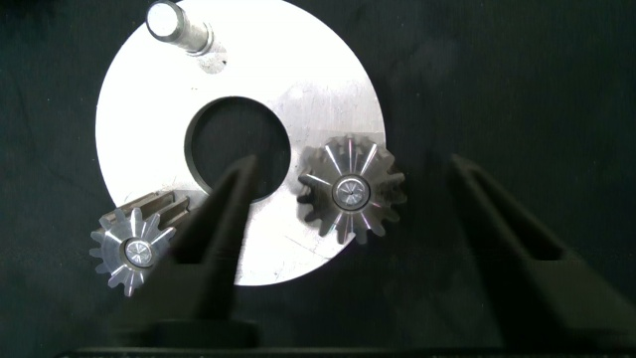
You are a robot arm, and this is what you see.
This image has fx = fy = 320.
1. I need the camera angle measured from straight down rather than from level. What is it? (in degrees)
13 degrees
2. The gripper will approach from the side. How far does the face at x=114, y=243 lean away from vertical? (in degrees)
84 degrees
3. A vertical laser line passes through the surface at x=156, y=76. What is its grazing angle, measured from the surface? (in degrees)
88 degrees
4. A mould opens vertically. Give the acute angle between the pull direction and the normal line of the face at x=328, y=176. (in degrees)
10 degrees
